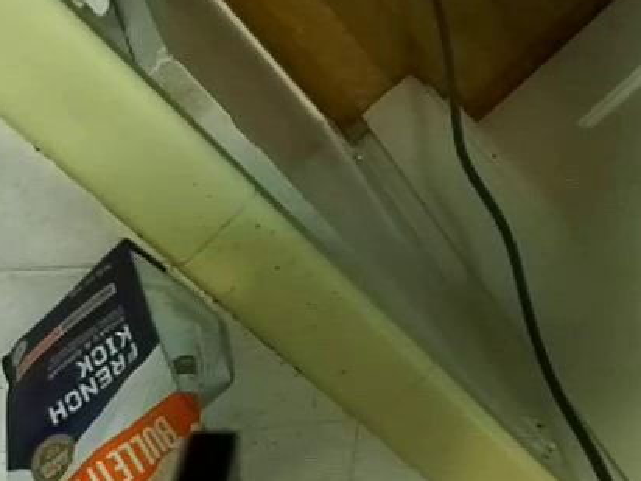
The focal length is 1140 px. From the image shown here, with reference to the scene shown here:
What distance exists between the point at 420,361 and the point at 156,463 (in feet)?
0.718

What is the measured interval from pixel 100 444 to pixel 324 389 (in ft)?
0.608

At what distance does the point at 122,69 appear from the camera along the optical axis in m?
0.499

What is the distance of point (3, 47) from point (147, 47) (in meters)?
0.073

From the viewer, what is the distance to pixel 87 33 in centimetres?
48.7

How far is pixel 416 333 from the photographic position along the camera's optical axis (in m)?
0.634

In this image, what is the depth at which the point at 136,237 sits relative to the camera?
54.1 cm

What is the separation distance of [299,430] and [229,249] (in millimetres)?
127

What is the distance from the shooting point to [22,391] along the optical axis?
0.504m

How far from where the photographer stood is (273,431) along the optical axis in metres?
0.621

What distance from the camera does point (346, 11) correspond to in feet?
5.287

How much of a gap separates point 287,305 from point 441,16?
3.655 ft

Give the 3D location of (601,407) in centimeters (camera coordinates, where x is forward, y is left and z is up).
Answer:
(107.9, -26.8, -15.9)

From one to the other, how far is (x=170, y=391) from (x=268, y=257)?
0.131 meters

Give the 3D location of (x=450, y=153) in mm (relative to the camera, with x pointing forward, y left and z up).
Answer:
(1546, -173, 115)

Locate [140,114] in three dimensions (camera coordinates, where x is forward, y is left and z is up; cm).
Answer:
(51.0, 7.9, 5.5)

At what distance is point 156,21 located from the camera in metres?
0.563

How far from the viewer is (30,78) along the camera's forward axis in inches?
19.25
